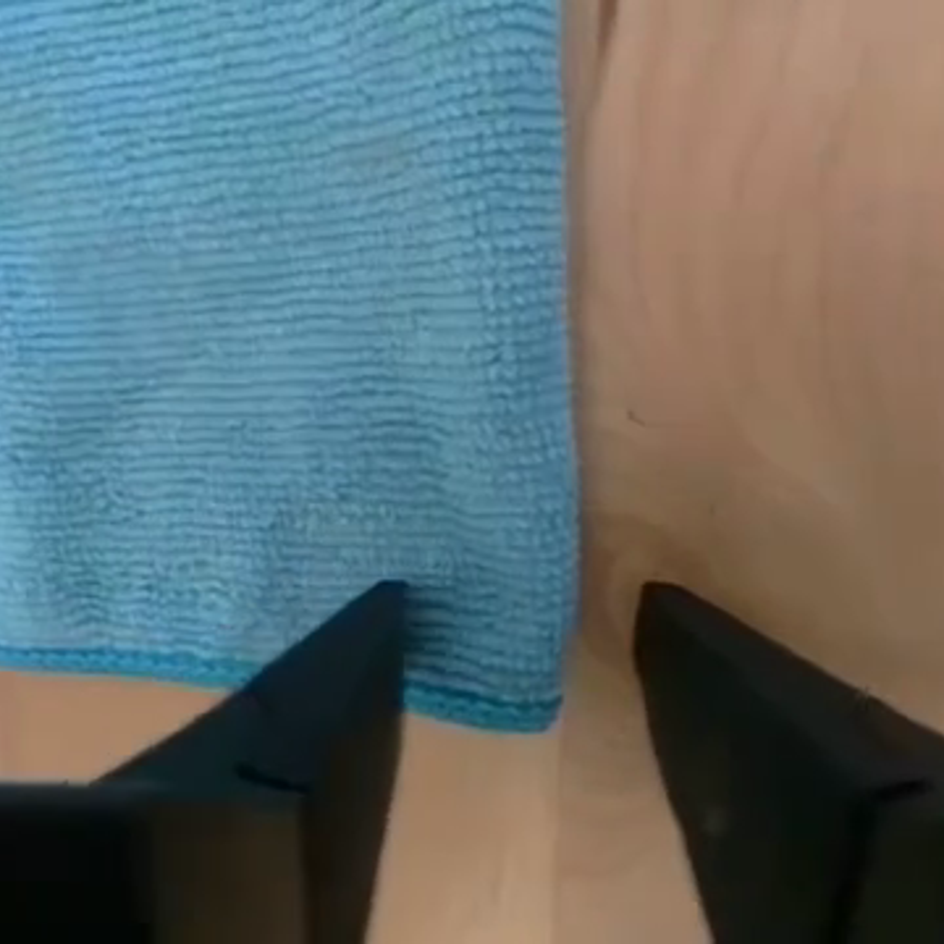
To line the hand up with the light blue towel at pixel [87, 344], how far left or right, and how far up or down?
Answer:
5.8cm left; 3.4cm up
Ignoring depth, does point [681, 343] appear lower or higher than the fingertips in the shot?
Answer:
higher
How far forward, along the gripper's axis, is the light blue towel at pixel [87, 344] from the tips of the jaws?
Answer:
1.5cm
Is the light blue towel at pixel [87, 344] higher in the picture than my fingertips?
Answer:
yes
